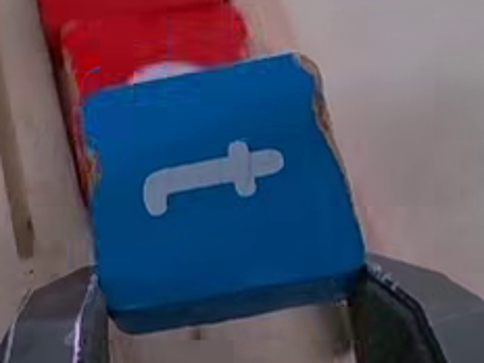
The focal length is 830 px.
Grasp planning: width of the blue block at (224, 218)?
1.2 inches
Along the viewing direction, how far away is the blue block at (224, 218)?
3.8 inches
